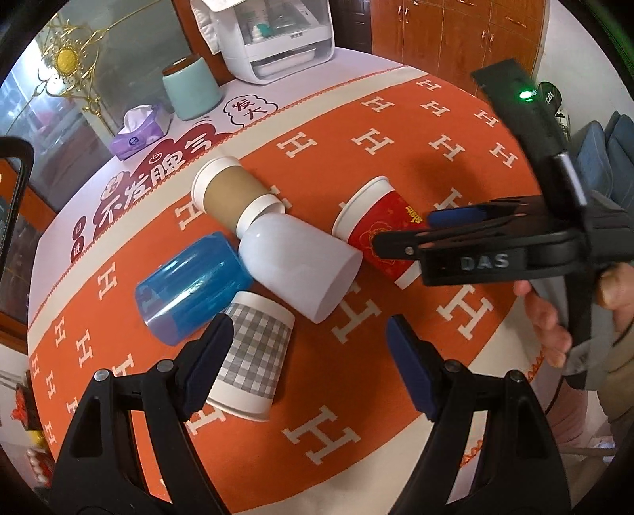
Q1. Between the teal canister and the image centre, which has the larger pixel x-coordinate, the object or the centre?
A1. the centre

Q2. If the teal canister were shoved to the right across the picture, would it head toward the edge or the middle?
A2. the middle

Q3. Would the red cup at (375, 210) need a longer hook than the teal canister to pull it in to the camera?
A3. no

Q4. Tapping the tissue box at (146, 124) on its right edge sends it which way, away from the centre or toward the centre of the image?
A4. away from the centre

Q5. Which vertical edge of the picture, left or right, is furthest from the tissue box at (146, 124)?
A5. right

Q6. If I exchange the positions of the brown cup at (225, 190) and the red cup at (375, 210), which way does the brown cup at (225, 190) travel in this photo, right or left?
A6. right

